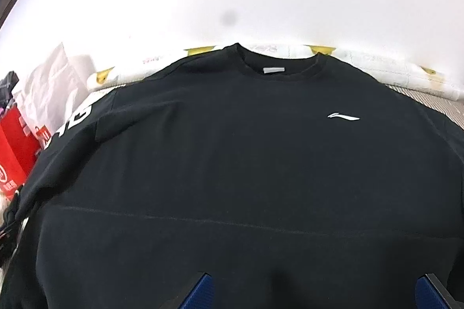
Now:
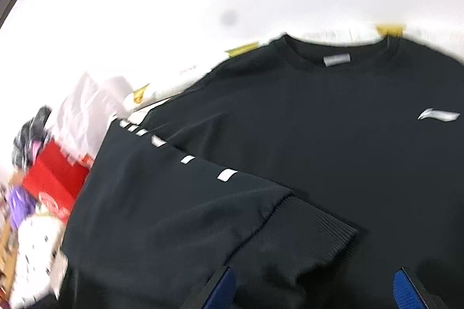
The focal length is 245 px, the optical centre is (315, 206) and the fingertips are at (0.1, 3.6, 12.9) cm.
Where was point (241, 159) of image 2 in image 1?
[190, 141]
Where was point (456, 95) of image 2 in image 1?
[363, 103]
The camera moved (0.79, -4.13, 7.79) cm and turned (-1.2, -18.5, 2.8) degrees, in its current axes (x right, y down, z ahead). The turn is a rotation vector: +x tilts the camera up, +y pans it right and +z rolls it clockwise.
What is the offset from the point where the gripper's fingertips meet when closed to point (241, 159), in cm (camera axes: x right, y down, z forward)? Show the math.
In image 1: (190, 141)
Lens distortion: too large to triangulate
Depth ≈ 20.6 cm
Right of the camera ≈ -6.5 cm
Down from the camera ≈ -4.2 cm
From the fingertips = (right, down, depth) − fingertips = (-6.5, -4.2, 20.6) − (0.1, 3.6, 12.9) = (-6.6, -7.8, 7.7) cm
Is that point where the fingertips would close? no
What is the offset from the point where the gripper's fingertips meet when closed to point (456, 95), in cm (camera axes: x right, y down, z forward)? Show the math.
In image 1: (363, 103)
Lens distortion: too large to triangulate
Depth ≈ 22.9 cm
Right of the camera ≈ 16.5 cm
Down from the camera ≈ -13.1 cm
From the fingertips = (right, down, depth) − fingertips = (16.5, -13.1, 22.9) − (0.1, 3.6, 12.9) = (16.4, -16.7, 10.0) cm
Is that point where the fingertips would close? no
